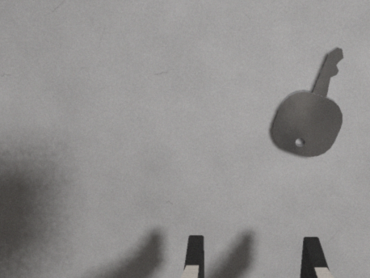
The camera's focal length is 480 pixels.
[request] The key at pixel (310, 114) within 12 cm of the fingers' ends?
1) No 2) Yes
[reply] 2) Yes
